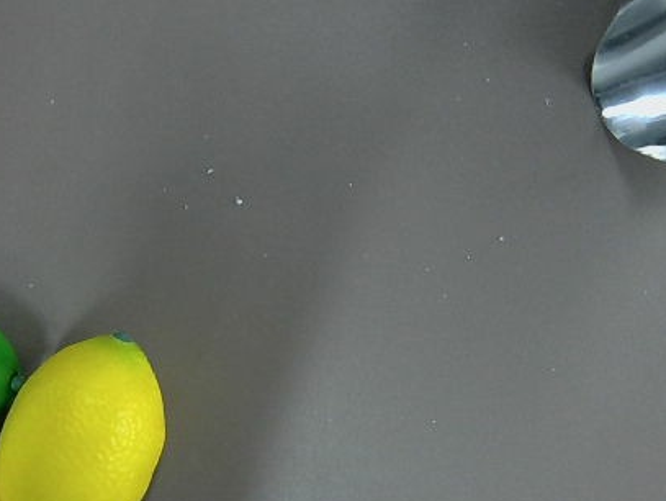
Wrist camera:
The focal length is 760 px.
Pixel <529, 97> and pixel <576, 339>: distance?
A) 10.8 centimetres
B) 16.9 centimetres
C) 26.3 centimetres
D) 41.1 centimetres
A

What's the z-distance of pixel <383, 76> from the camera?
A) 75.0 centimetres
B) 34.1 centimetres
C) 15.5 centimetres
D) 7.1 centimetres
B

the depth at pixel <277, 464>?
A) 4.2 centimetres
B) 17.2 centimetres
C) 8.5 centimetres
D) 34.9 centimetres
D

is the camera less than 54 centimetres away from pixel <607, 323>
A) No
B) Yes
B

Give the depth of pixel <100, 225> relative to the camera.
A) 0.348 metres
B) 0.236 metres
A

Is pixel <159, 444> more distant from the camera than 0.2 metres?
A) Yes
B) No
A

